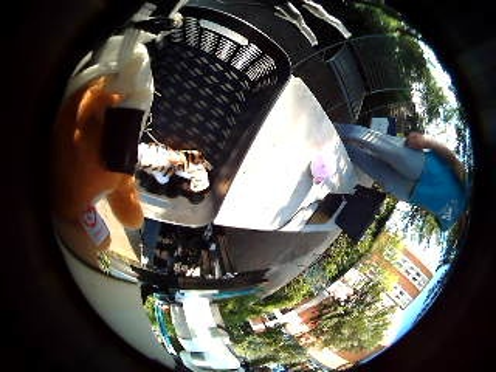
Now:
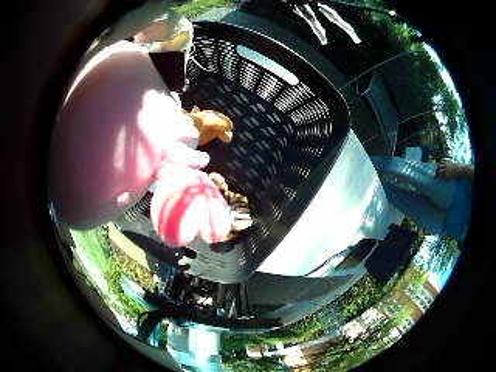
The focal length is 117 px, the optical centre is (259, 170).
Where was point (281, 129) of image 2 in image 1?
[238, 85]
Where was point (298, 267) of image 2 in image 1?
[269, 219]
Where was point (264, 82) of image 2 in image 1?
[221, 46]
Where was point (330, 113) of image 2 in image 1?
[276, 66]
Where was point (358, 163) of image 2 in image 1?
[316, 120]
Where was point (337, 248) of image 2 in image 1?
[303, 201]
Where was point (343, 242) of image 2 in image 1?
[308, 194]
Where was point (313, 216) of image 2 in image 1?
[275, 165]
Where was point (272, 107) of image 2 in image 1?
[229, 67]
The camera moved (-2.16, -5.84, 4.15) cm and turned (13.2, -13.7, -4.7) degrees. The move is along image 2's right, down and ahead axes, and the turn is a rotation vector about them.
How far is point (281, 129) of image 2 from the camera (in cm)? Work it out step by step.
In image 1: (238, 85)
Lens distortion: too large to triangulate
Depth ~ 25.0 cm
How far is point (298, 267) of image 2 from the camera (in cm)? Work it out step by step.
In image 1: (269, 219)
Lens distortion: too large to triangulate
Depth ~ 38.4 cm
